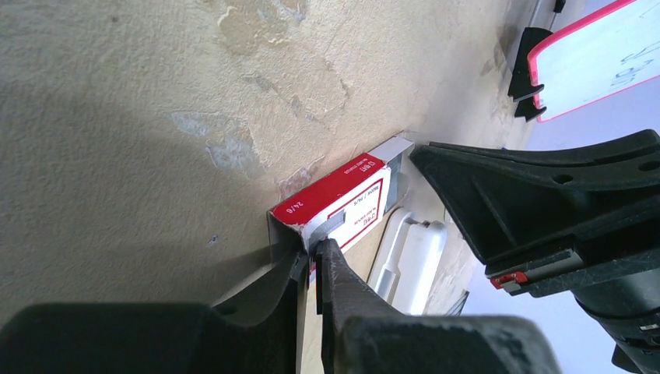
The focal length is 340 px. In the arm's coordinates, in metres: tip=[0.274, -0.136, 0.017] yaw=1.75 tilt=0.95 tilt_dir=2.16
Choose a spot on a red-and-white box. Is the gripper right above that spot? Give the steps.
Red-and-white box: at (335, 209)
Spot straight below the gripper: (297, 236)
Gap right in the image ~ 0.008 m
Gap up in the image ~ 0.017 m
Image right, in the arm's axes = (cos(yaw), sin(yaw)) = (cos(1.75), sin(1.75)) = (-0.178, 0.984)
Image up, in the arm's axes = (-sin(yaw), cos(yaw)) = (-0.984, -0.178)
Move = gap right * image right + gap up * image up = 0.008 * (-0.178, 0.984) + 0.017 * (-0.984, -0.178) = (-0.018, 0.005) m
Target = tip + move = (0.274, -0.136) + (-0.018, 0.005) = (0.256, -0.131) m
Distance to move = sqrt((-0.018)**2 + 0.005**2) = 0.019 m
Lined up (within 0.02 m)? 0.019 < 0.02, so yes
